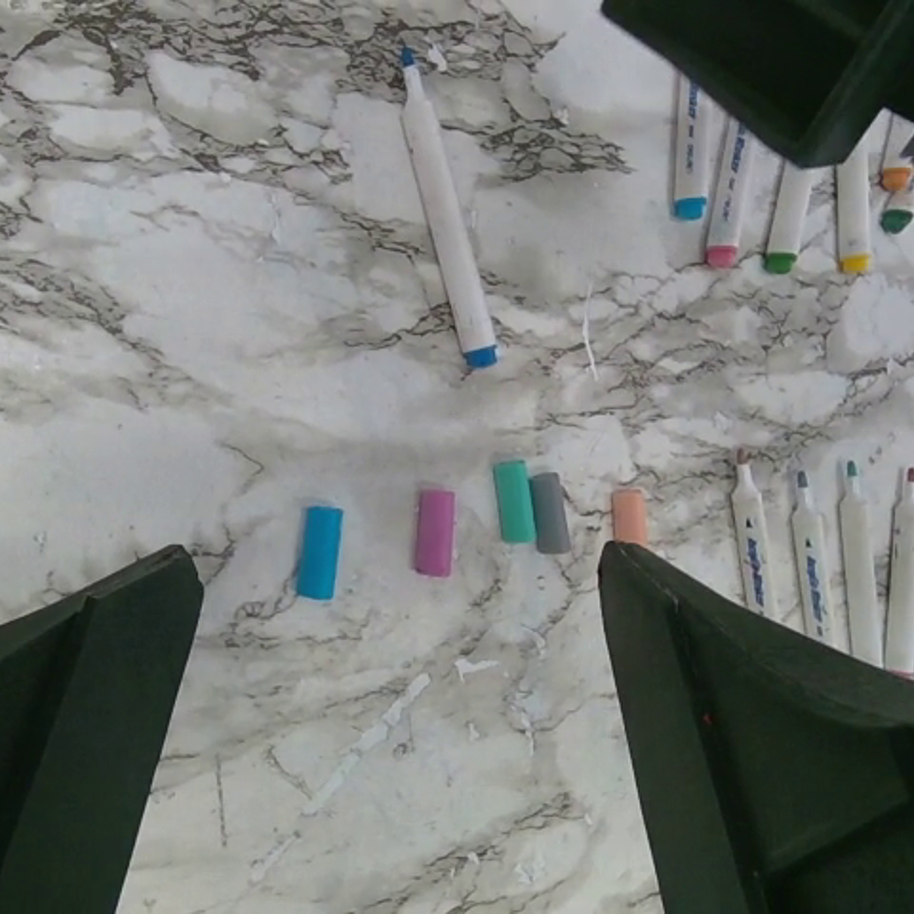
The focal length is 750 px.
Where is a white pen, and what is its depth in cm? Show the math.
Position in the image: (457, 265)
Opposite edges: (402, 53), (484, 366)
Apparent span = √((484 − 402)² + (366 − 53)²) = 324 px
True span ≈ 11.1 cm
Depth = focal length × true span / apparent span = 750 × 11.1 / 324 = 25.7 cm
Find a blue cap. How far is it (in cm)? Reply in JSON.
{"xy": [690, 208], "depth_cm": 31.2}
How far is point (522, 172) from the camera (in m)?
0.284
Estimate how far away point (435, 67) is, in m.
0.266
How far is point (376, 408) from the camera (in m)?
0.263
